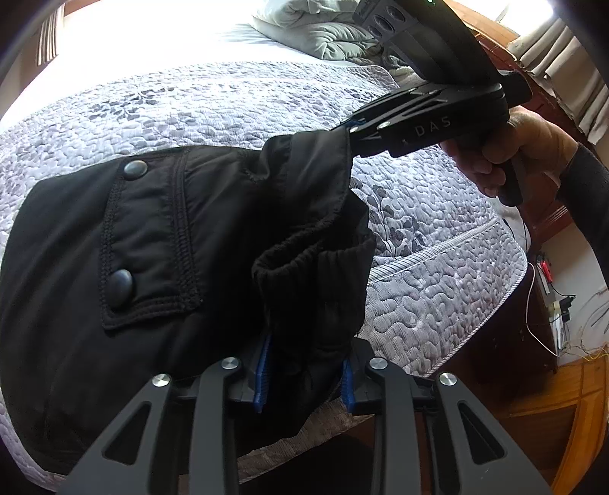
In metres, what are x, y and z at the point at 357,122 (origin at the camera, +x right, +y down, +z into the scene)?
(0.039, -0.100, 0.147)

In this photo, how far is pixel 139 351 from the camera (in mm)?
71

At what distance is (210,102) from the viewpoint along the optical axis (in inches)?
12.28

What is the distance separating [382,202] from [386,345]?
0.625ft

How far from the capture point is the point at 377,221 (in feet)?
0.958

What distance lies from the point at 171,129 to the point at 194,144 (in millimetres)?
55

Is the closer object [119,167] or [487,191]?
[119,167]

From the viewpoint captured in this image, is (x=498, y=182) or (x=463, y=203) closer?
(x=498, y=182)

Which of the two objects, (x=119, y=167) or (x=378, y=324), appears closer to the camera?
(x=119, y=167)

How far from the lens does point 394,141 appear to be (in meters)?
0.104

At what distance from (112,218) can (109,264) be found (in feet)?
0.090

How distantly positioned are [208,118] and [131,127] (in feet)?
0.406

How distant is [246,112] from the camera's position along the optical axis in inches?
12.39

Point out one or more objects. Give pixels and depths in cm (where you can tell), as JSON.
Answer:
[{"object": "snap pocket", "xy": [149, 243], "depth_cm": 8.9}, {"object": "wooden floor", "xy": [551, 399]}, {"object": "bed", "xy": [236, 102], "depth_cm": 32.7}, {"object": "pillows", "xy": [319, 34]}]

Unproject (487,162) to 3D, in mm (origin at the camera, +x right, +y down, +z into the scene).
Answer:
(137, -73, 124)

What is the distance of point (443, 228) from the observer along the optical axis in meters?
0.346

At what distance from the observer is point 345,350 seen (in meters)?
0.091

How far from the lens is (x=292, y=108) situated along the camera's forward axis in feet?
1.192
